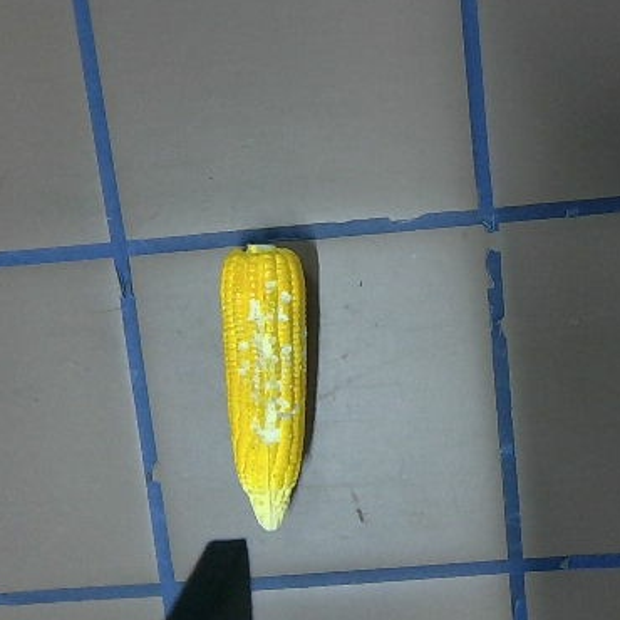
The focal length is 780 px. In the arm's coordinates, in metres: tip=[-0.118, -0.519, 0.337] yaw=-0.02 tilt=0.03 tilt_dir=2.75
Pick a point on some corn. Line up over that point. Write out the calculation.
Corn: pixel (263, 381)
Spot straight below the gripper: (457, 310)
Error right in the picture: about -0.116 m
Error up in the picture: about -0.034 m
Picture right, in the arm's axes = (cos(yaw), sin(yaw)) = (cos(-0.02), sin(-0.02)) = (1.000, -0.020)
Picture up, in the arm's axes = (-sin(yaw), cos(yaw)) = (0.020, 1.000)
Move = error right * picture right + error up * picture up = -0.116 * (1.000, -0.020) + (-0.034) * (0.020, 1.000) = (-0.117, -0.032) m
New position = tip + move = (-0.118, -0.519) + (-0.117, -0.032) = (-0.235, -0.551) m
Length of the move = sqrt((-0.117)^2 + (-0.032)^2) = 0.121 m
Lined up to begin with (within 0.02 m)? 0.121 >= 0.02, so no
